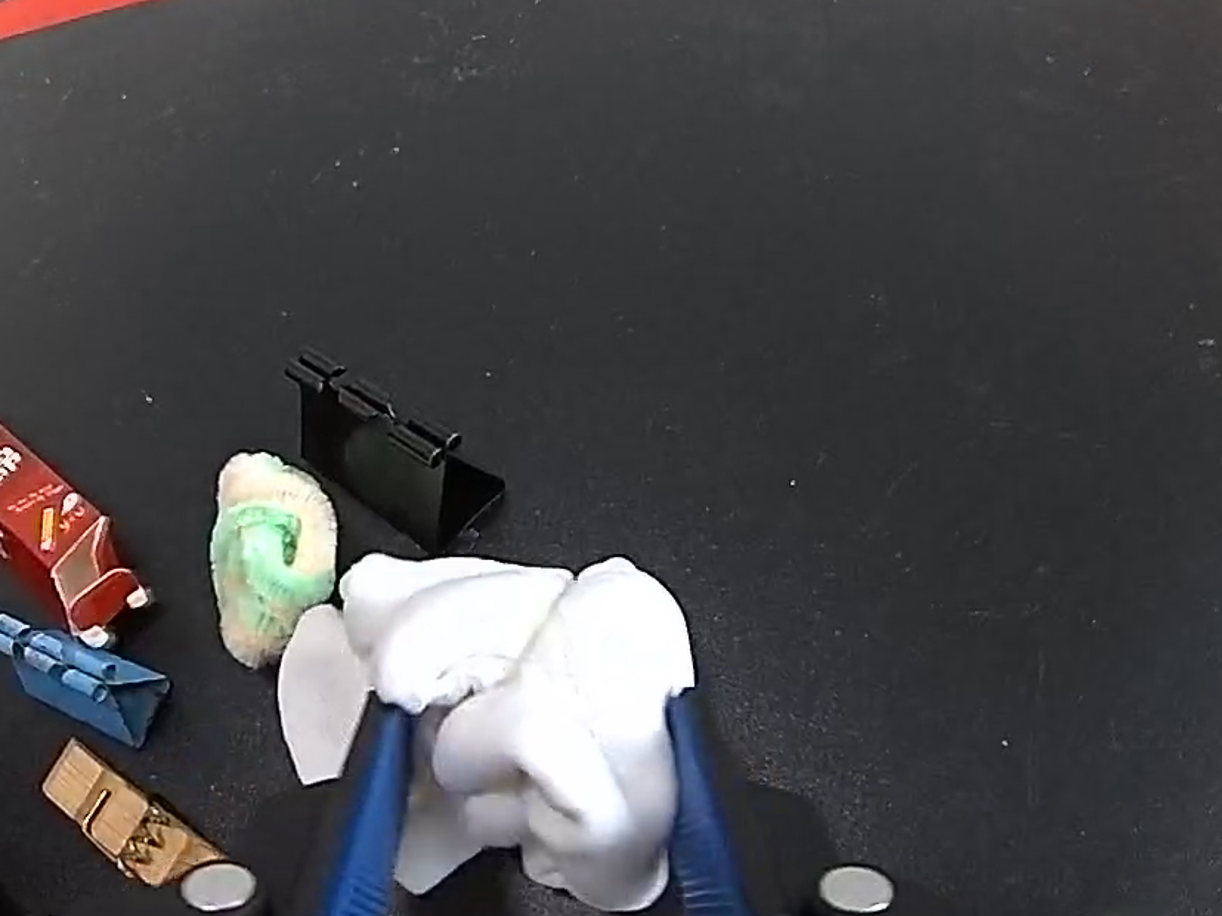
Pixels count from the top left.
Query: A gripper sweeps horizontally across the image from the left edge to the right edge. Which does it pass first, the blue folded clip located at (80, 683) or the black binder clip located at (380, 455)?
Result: the blue folded clip
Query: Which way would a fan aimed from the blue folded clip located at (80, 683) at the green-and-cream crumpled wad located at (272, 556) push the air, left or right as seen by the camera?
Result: right
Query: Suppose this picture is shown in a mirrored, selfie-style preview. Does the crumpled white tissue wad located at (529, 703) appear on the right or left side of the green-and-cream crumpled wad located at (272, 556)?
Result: left
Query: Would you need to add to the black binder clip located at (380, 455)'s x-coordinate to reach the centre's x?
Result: yes
